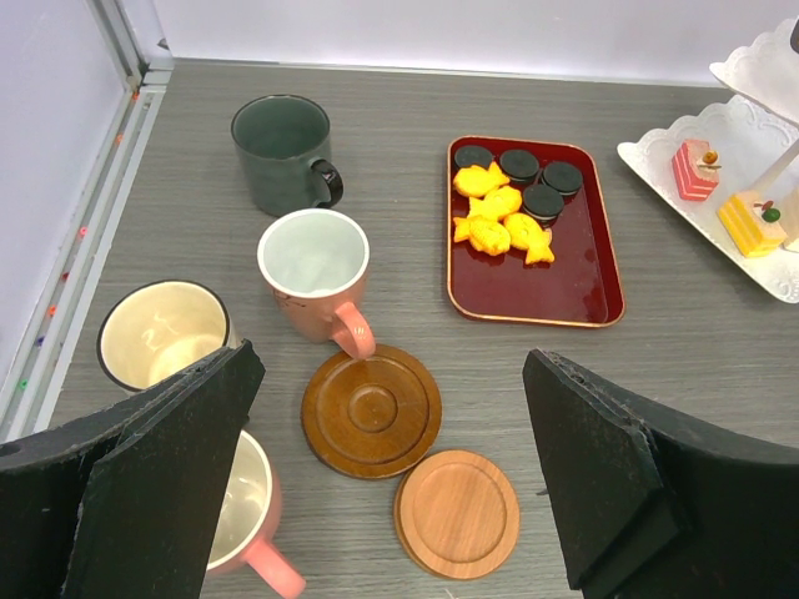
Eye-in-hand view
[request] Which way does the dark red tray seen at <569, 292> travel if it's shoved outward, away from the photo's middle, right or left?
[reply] right
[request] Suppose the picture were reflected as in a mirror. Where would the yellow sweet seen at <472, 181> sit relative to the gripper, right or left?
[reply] left
